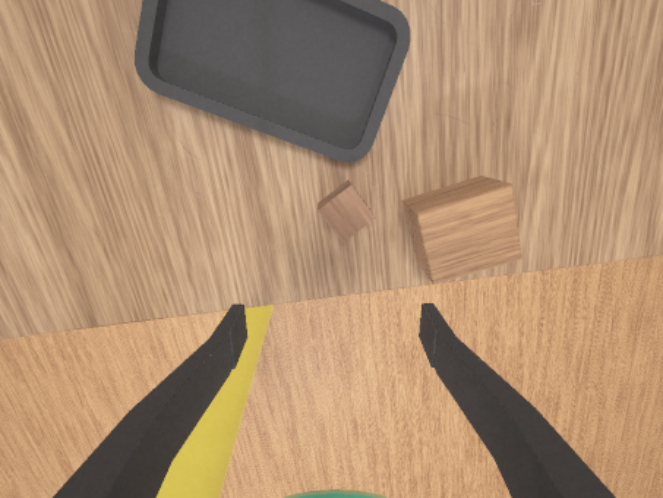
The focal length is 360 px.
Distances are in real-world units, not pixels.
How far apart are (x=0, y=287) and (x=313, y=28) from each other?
0.888 ft

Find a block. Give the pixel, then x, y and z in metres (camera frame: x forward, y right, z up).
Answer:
(346,211), at (0.214, 0.009, 0.022)

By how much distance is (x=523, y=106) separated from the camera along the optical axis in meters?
0.222

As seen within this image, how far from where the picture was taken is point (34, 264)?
246mm

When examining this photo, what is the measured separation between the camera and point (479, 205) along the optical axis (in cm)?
19.8

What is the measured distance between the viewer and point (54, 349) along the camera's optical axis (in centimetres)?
120.6

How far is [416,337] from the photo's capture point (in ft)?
4.020

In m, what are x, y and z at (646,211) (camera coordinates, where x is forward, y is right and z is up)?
(0.244, 0.218, 0.025)

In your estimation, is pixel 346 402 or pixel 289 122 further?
pixel 346 402

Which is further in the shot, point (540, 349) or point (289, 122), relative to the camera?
point (540, 349)

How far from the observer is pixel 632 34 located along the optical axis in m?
0.212

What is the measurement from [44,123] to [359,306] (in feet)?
3.400

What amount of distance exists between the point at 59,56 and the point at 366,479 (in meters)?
1.637

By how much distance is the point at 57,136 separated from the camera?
0.728 ft

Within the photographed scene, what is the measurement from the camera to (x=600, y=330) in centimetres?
123.4

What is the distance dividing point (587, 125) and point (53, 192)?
1.124 ft

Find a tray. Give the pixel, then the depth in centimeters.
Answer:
(275, 56), 20.9 centimeters

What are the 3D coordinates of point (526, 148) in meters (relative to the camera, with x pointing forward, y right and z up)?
(0.230, 0.126, 0.064)
